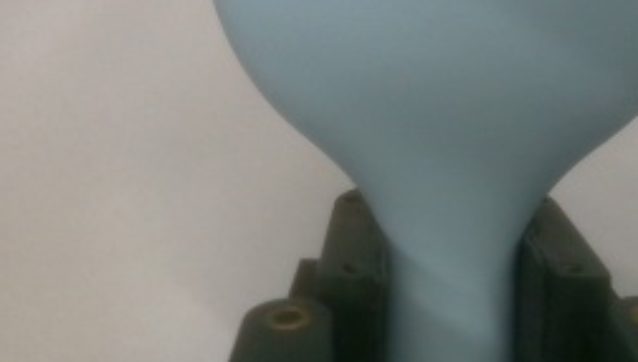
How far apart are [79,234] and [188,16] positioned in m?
0.10

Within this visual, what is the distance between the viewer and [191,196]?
0.678ft

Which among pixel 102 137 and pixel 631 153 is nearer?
pixel 631 153

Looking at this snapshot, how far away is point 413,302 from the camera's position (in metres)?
0.08

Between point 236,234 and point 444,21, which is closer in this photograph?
point 444,21

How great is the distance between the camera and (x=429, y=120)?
0.07 m

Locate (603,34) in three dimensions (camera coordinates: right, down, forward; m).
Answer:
(0.038, -0.020, 0.070)

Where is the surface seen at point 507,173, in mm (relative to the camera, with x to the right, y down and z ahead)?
(27, -1, 77)

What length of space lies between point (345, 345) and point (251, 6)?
0.152 feet

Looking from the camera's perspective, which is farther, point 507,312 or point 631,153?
point 631,153

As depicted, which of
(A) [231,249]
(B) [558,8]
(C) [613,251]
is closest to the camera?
(B) [558,8]

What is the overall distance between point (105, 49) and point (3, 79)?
4.5 centimetres

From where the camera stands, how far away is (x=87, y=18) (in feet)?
0.86

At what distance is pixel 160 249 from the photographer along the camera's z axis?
0.653 ft

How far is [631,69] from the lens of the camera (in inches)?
2.84

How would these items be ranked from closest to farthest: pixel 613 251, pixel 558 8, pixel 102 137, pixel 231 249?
1. pixel 558 8
2. pixel 613 251
3. pixel 231 249
4. pixel 102 137

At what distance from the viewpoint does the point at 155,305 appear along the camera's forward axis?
0.19 m

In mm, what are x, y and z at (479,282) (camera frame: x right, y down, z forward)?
(24, 15, 80)

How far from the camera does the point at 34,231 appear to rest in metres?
0.21

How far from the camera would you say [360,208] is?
0.306 feet

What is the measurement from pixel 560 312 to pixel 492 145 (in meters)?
0.02

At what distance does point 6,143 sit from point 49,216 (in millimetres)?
44
